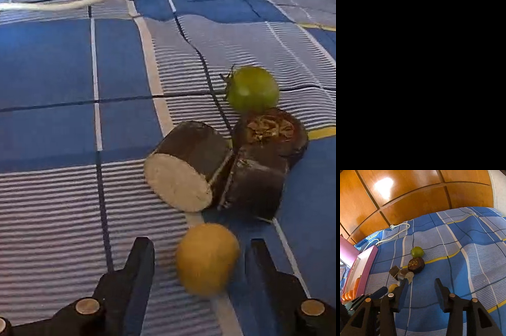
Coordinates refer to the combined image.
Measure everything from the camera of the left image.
Q1. Which of the dark round fruit at pixel (271, 131) and the small yellow fruit at pixel (207, 259) is at the front, depth-wise?
A1. the small yellow fruit

Q2. Verify: width of the small yellow fruit at pixel (207, 259) > 0.01 meters?
A2. yes

Q3. How far off is the green fruit at pixel (252, 87) from whoever took this picture?
A3. 0.180 meters

